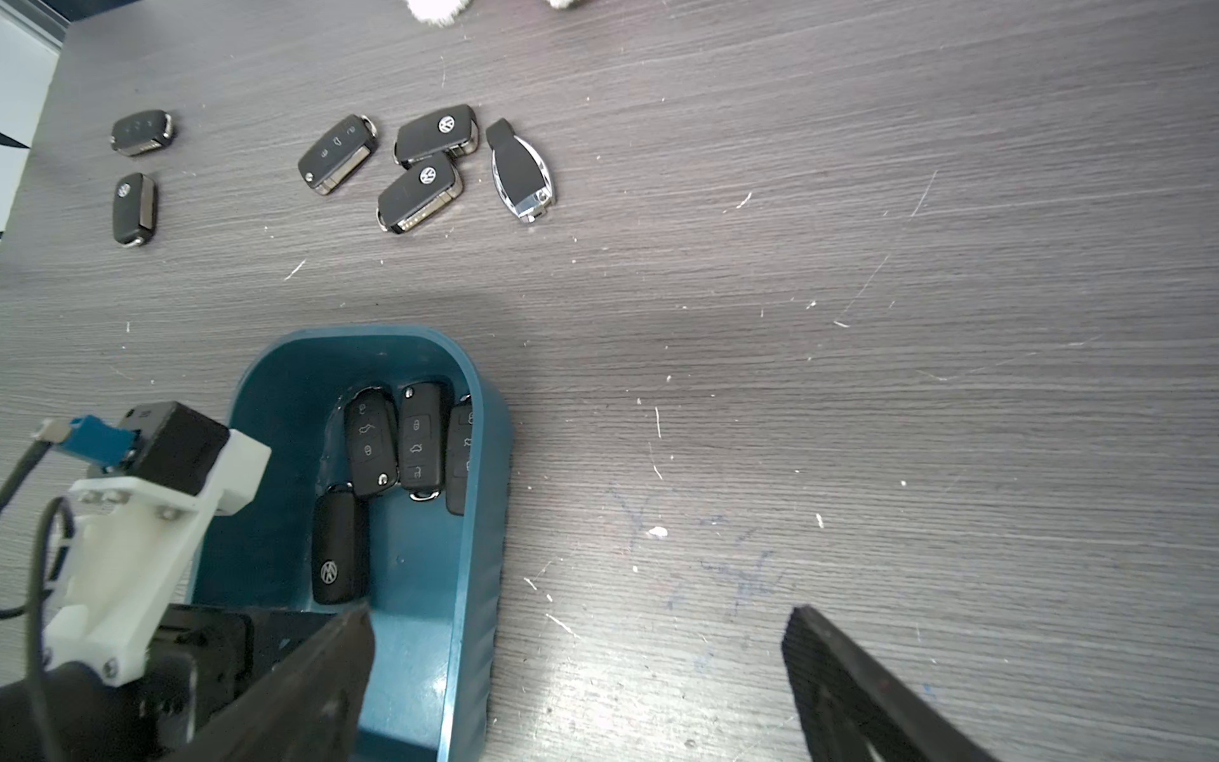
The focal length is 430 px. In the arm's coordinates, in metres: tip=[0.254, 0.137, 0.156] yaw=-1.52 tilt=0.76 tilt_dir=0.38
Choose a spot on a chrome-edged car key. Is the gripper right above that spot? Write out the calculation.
Chrome-edged car key: pixel (518, 167)
Going straight down, the gripper lands at: (674, 550)
Offset right in the picture ≈ -0.094 m
Offset up in the picture ≈ 0.228 m
Picture right, in the arm's axes = (cos(yaw), sin(yaw)) = (cos(-1.52), sin(-1.52)) = (0.051, -0.999)
Picture up, in the arm's axes = (-sin(yaw), cos(yaw)) = (0.999, 0.051)
Move = offset right × picture right + offset up × picture up = -0.094 × (0.051, -0.999) + 0.228 × (0.999, 0.051) = (0.223, 0.106) m
New position = tip + move = (0.254, 0.137) + (0.223, 0.106) = (0.477, 0.243) m
Distance to move = √(0.223² + 0.106²) = 0.247 m
Lined up (within 0.02 m)? 0.247 ≥ 0.02, so no
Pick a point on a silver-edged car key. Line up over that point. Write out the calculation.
Silver-edged car key: pixel (442, 131)
Going straight down, the gripper lands at: (674, 550)
Offset right in the picture ≈ -0.155 m
Offset up in the picture ≈ 0.269 m
Picture right, in the arm's axes = (cos(yaw), sin(yaw)) = (cos(-1.52), sin(-1.52)) = (0.051, -0.999)
Picture up, in the arm's axes = (-sin(yaw), cos(yaw)) = (0.999, 0.051)
Move = offset right × picture right + offset up × picture up = -0.155 × (0.051, -0.999) + 0.269 × (0.999, 0.051) = (0.261, 0.169) m
New position = tip + move = (0.254, 0.137) + (0.261, 0.169) = (0.515, 0.306) m
Distance to move = √(0.261² + 0.169²) = 0.311 m
Lined up to begin with (within 0.02 m)? 0.311 ≥ 0.02, so no
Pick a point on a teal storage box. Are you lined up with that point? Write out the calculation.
Teal storage box: pixel (433, 551)
Going straight down, the gripper lands at: (674, 550)
Offset right in the picture ≈ -0.146 m
Offset up in the picture ≈ -0.006 m
Picture right, in the arm's axes = (cos(yaw), sin(yaw)) = (cos(-1.52), sin(-1.52)) = (0.051, -0.999)
Picture up, in the arm's axes = (-sin(yaw), cos(yaw)) = (0.999, 0.051)
Move = offset right × picture right + offset up × picture up = -0.146 × (0.051, -0.999) + (-0.006) × (0.999, 0.051) = (-0.013, 0.146) m
New position = tip + move = (0.254, 0.137) + (-0.013, 0.146) = (0.241, 0.283) m
Distance to move = √((-0.013)² + 0.146²) = 0.147 m
Lined up (within 0.02 m)? 0.147 ≥ 0.02, so no
